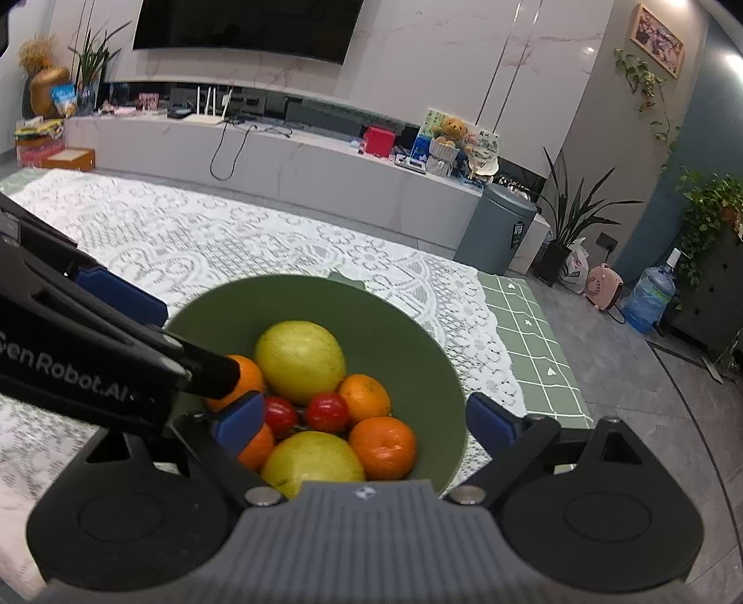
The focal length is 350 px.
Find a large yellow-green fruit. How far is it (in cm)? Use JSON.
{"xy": [300, 357], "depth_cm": 23.8}
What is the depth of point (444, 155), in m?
1.49
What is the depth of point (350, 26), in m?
1.18
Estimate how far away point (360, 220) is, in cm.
159.8
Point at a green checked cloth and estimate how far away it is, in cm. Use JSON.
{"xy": [543, 372], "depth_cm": 40.0}
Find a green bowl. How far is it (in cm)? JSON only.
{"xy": [383, 344], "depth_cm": 27.5}
